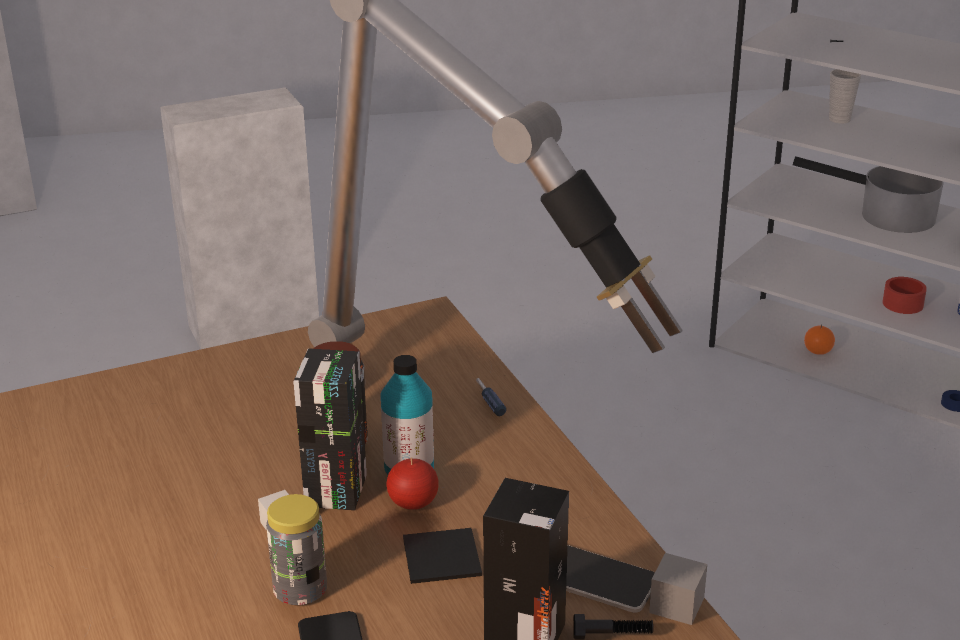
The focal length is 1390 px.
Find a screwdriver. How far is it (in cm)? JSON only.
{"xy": [492, 399], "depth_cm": 197.6}
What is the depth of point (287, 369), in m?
2.083
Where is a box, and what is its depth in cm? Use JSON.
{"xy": [331, 427], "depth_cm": 172.4}
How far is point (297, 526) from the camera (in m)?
1.570
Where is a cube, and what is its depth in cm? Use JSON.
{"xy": [678, 588], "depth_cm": 158.1}
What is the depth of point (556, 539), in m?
1.484
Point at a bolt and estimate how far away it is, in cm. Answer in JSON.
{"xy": [608, 626], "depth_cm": 157.2}
